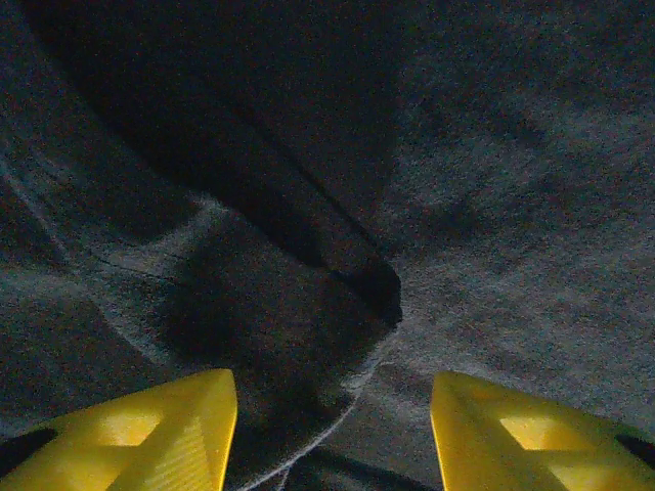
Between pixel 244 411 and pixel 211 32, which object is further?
pixel 244 411

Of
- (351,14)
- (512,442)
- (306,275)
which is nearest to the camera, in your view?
(512,442)

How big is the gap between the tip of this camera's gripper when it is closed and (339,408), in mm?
37

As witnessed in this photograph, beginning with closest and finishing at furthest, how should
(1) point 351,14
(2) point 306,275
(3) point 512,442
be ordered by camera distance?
(3) point 512,442 < (1) point 351,14 < (2) point 306,275

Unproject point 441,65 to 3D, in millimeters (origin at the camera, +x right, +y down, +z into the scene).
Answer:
(26, -41, 90)

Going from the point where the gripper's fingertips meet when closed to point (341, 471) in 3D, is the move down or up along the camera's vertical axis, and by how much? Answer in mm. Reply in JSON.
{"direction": "down", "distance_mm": 49}

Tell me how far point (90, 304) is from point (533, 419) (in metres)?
0.12

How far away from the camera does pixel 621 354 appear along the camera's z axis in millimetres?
125

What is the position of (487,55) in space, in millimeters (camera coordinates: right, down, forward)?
(36, -43, 90)

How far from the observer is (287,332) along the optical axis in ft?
0.39

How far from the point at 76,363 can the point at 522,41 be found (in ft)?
0.50

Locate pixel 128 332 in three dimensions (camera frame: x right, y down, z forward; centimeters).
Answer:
(-5.9, 2.6, 11.6)

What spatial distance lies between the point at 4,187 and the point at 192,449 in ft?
0.28

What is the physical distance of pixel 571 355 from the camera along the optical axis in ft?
0.41

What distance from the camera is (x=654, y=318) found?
0.12m

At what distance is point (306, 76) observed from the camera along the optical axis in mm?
90

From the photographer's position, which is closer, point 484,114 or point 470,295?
point 484,114

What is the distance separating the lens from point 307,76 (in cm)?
9.0

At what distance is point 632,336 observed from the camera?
0.401ft

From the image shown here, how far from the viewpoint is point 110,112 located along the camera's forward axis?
9.4 cm

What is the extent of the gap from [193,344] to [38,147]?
0.07 m

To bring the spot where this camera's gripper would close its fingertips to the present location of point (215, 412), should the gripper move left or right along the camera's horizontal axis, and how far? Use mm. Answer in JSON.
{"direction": "left", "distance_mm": 24}

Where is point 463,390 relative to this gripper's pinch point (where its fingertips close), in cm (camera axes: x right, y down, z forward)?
(2.5, -0.6, -1.5)

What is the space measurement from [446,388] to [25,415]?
0.450 feet

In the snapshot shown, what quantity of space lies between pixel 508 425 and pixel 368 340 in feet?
0.17

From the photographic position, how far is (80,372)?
0.12m

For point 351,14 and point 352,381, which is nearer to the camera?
point 351,14
